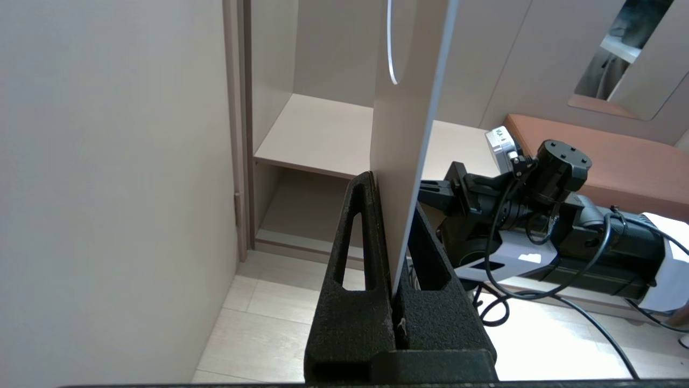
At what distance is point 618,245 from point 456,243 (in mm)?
158

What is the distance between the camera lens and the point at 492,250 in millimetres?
359

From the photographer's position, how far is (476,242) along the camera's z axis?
364mm

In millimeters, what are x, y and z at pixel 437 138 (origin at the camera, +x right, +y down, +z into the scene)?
(321, -203, 1186)

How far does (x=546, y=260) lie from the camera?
0.361m

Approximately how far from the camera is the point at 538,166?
328 mm

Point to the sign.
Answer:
[403, 135]

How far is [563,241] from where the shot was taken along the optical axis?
0.355 m

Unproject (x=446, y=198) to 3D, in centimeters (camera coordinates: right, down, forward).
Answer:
(11.0, 0.0, 36.9)

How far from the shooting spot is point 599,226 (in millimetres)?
345

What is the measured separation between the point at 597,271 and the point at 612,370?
3.108 feet

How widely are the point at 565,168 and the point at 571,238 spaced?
0.084 meters

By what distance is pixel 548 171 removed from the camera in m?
0.321

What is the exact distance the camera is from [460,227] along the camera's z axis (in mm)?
360

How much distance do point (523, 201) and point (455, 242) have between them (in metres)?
0.079
